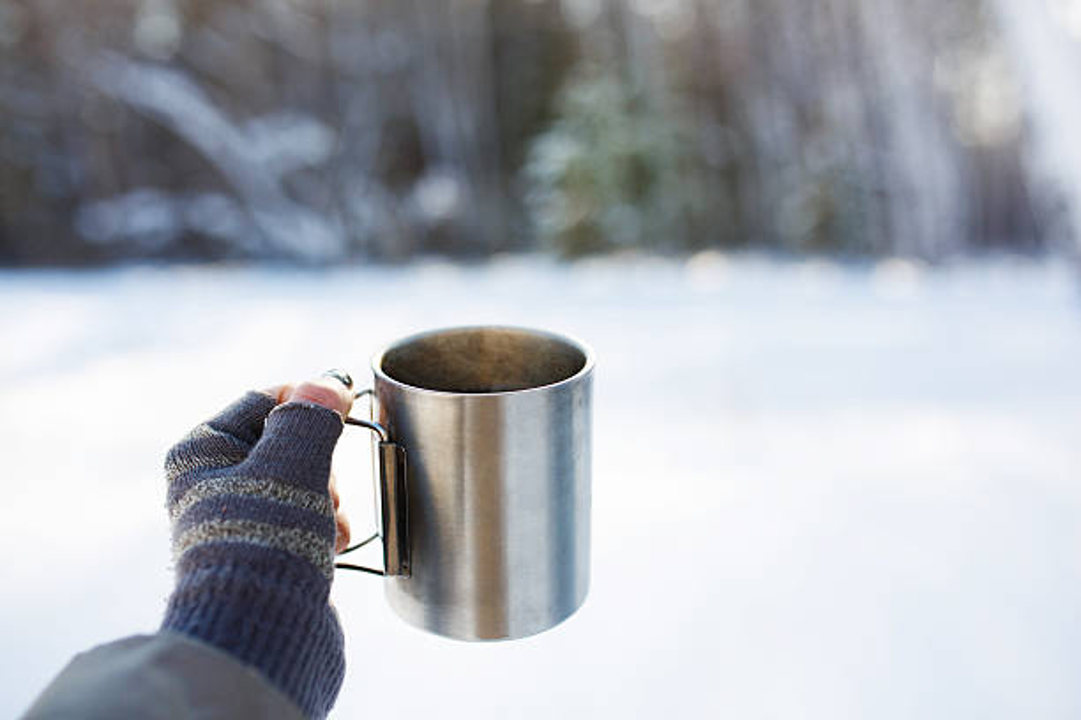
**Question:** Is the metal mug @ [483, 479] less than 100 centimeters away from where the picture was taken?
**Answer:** yes

